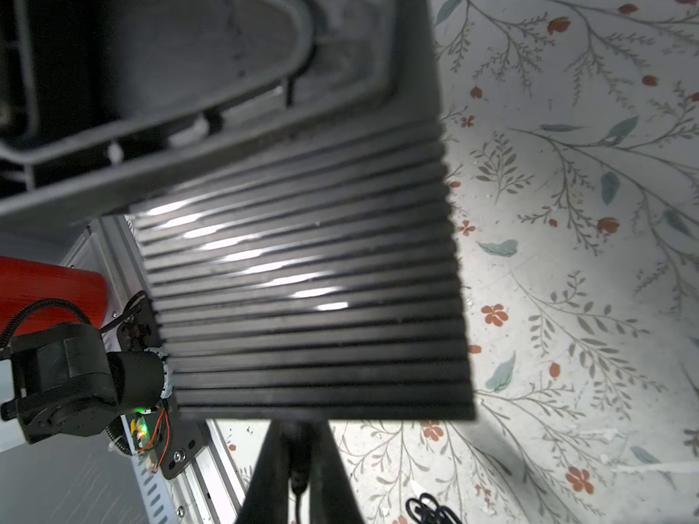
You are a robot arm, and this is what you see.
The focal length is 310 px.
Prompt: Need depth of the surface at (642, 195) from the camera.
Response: 9.8 inches

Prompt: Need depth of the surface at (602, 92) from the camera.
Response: 10.6 inches

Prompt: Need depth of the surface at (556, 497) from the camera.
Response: 9.0 inches

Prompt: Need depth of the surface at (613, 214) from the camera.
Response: 9.9 inches

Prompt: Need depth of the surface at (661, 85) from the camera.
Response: 10.2 inches

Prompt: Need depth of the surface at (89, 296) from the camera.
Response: 15.6 inches

